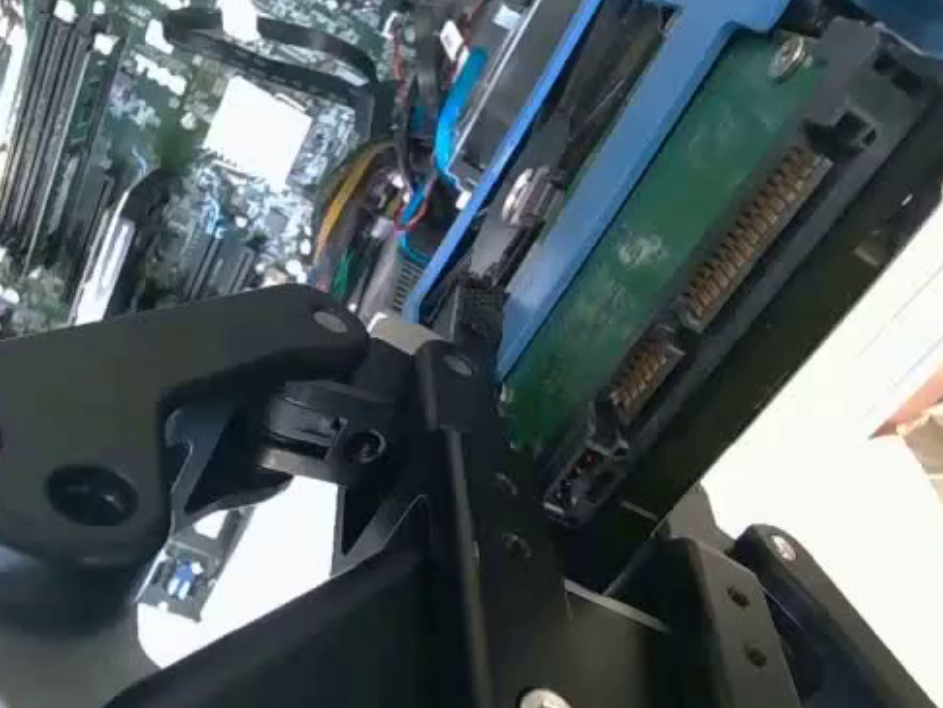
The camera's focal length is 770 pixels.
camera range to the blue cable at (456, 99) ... 31.4 centimeters.
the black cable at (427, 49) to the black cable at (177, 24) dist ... 9.0 centimeters.
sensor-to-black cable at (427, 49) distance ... 29.6 centimeters.
